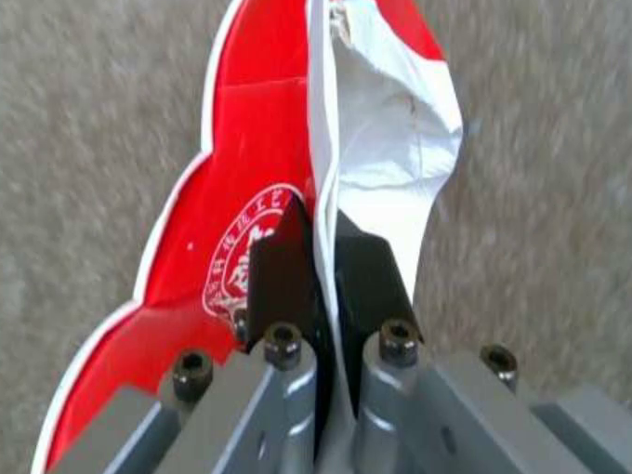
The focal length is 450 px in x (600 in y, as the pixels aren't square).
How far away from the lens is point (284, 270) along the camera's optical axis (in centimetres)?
11.4

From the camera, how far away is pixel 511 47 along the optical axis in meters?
0.208

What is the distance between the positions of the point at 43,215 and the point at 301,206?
150 mm

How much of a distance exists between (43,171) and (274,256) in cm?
16.7

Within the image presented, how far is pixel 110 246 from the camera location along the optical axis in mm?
203

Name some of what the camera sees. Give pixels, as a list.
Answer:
- flattened red-and-white carton [262,147]

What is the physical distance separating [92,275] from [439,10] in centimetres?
18.7

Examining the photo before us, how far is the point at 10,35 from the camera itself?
0.248 metres

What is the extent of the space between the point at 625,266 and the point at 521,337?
0.144 feet

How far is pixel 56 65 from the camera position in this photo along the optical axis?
0.783ft

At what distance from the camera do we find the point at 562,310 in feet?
0.573

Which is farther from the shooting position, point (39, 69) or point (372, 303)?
point (39, 69)

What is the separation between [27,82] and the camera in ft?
0.777

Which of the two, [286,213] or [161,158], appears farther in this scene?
[161,158]

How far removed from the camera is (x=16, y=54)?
0.244 m

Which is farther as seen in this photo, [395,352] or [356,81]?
[356,81]

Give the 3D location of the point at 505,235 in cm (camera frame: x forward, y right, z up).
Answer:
(18.4, 7.3, 0.1)

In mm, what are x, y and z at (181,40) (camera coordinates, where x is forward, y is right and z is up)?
(235, -72, 79)
